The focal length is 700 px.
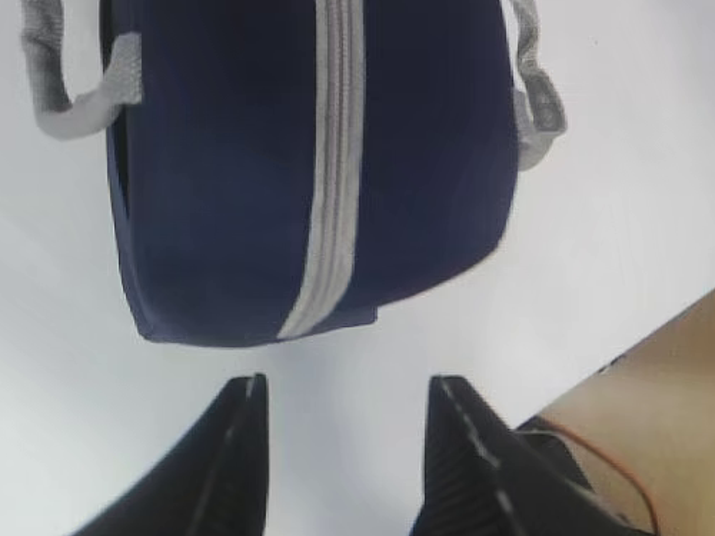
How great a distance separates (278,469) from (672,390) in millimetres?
305

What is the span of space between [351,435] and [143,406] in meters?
0.12

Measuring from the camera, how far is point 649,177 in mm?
482

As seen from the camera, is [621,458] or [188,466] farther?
[621,458]

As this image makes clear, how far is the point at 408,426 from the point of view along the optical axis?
0.43 meters

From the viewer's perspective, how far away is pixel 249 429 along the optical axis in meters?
0.10

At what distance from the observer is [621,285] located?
0.47 m

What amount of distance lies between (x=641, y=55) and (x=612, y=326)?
18.9 centimetres

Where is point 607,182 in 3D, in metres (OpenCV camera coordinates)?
(0.166, -0.057, 0.474)

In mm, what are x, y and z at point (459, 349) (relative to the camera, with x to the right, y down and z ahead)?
(63, 50, 440)

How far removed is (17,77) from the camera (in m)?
0.40

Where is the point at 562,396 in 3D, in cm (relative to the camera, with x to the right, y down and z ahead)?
(13.0, 8.2, 45.8)

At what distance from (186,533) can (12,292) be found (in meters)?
0.36

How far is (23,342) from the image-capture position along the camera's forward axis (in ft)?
1.26

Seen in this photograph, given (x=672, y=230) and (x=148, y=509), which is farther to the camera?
(x=672, y=230)

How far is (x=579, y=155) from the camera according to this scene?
47.2cm

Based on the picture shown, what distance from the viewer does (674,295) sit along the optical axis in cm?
47.8

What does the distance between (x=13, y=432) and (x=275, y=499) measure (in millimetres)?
147

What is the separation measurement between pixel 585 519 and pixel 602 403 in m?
0.47

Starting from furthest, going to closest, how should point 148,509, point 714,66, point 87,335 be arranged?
point 714,66
point 87,335
point 148,509

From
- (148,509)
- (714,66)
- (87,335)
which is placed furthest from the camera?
(714,66)

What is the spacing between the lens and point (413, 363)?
17.03 inches
